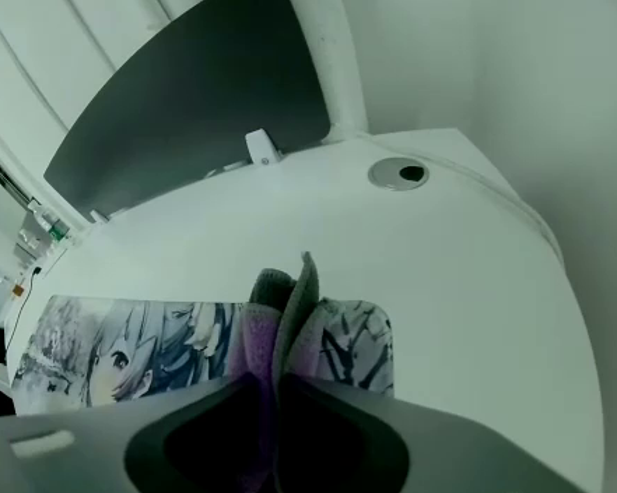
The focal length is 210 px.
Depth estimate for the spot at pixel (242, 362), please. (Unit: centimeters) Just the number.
9
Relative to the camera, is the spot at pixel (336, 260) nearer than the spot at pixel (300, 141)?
yep
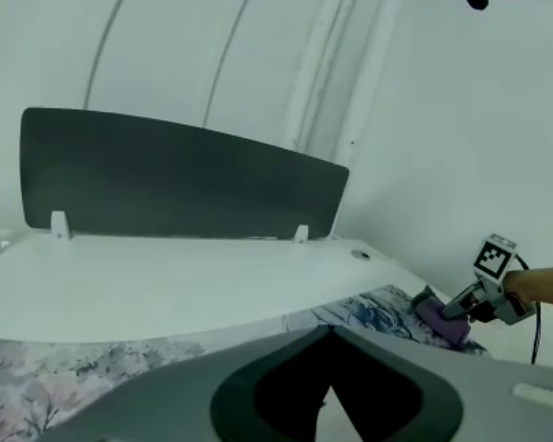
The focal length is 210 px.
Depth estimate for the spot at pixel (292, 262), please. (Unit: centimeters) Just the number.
50
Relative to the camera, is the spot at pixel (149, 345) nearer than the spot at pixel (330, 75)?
yep
